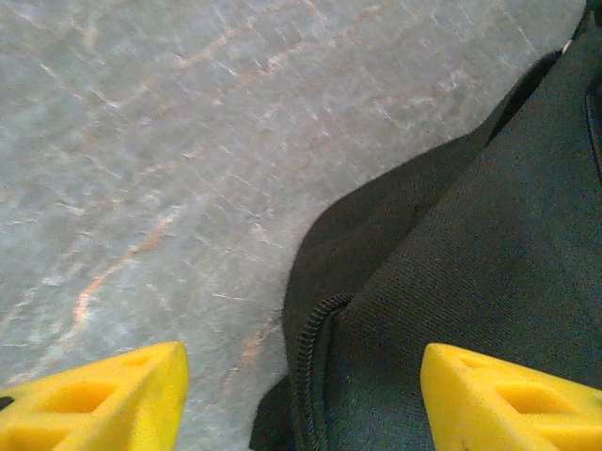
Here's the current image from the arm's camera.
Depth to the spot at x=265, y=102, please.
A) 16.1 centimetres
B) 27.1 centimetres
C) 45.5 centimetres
B
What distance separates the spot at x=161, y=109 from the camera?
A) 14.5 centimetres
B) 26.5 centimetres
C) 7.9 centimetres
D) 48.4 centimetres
B
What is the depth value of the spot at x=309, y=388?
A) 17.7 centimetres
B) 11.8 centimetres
B
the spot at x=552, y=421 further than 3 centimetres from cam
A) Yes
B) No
A
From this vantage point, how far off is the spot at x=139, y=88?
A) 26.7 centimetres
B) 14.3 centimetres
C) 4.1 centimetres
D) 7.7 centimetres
A
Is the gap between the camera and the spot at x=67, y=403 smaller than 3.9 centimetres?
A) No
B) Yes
A
